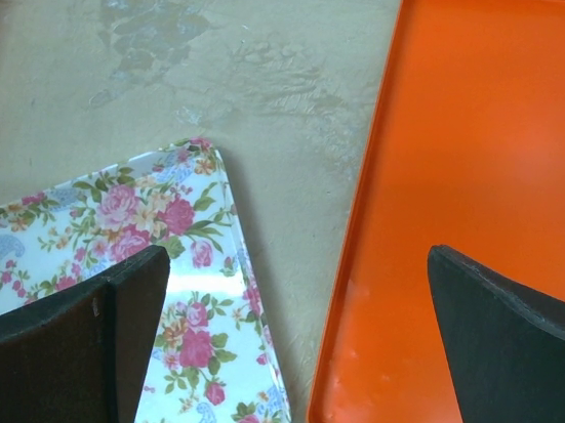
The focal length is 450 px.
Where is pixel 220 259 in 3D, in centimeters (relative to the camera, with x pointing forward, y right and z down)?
(30.4, -4.1, 3.3)

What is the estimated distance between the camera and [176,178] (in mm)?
325

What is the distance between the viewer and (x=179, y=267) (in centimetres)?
30.8

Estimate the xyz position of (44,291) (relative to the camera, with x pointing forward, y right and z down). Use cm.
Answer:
(32.4, -17.0, 5.7)

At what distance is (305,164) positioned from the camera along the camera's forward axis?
31.0 cm

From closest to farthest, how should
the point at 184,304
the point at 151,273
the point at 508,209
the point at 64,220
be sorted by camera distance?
1. the point at 151,273
2. the point at 508,209
3. the point at 184,304
4. the point at 64,220

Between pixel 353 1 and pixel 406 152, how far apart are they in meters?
0.127

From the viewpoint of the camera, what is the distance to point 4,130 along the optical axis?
0.370m

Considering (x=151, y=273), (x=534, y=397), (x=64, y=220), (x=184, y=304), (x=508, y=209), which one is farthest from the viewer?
(x=64, y=220)

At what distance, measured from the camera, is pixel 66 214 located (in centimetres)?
33.7

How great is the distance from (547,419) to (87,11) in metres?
0.426

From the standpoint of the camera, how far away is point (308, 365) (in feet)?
0.917

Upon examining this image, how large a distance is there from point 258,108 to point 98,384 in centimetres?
25.5

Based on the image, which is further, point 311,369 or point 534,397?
point 311,369

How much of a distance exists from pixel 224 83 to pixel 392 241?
17.2cm

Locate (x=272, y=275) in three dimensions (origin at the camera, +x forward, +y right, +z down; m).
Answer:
(0.297, -0.007, 0.042)

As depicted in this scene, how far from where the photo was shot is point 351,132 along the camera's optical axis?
308 mm

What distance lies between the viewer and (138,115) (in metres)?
0.348

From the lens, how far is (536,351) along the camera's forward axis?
0.260 ft

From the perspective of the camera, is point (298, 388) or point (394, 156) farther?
point (394, 156)

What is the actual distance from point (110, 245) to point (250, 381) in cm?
13.9

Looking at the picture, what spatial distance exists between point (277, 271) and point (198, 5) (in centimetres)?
22.5

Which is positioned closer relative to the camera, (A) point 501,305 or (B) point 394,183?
(A) point 501,305
